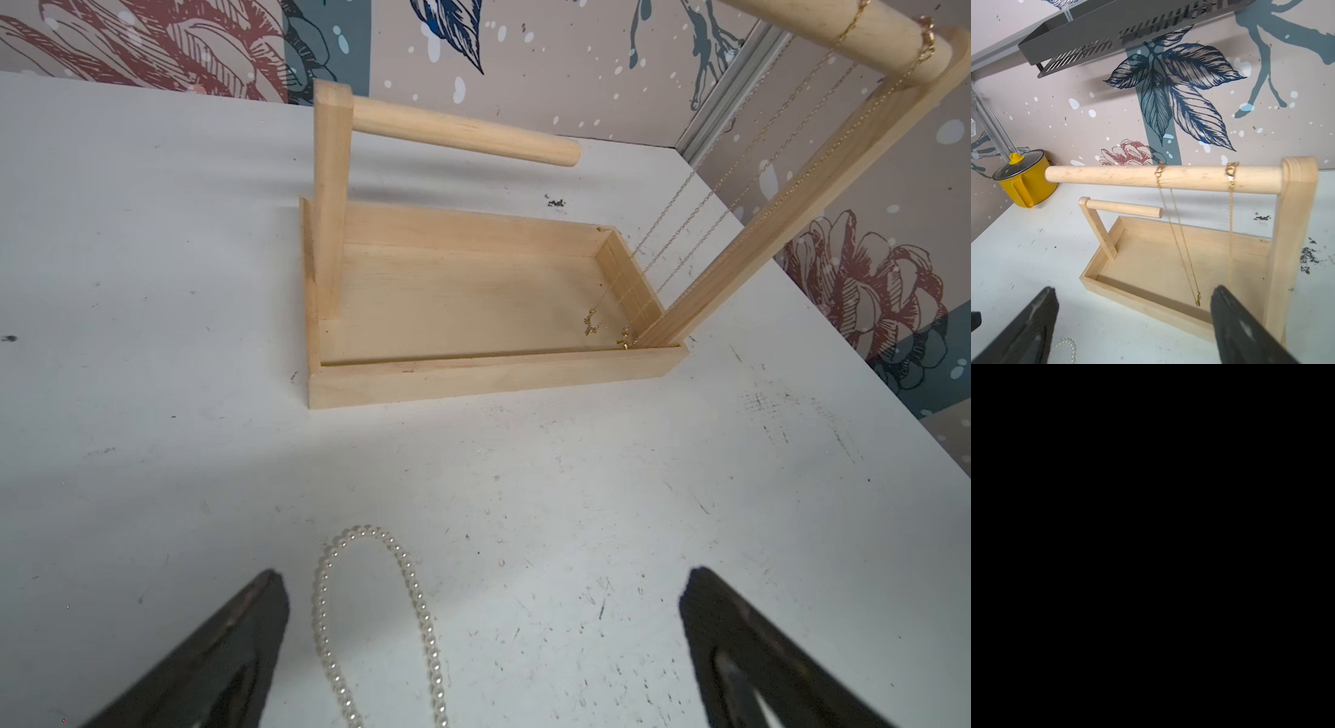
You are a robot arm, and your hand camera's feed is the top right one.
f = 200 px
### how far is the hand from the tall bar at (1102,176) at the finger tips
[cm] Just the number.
12.0

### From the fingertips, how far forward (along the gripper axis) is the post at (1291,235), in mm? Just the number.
47

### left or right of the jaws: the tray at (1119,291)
left

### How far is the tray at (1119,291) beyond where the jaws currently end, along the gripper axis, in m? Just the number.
0.155

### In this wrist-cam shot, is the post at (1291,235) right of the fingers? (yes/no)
yes

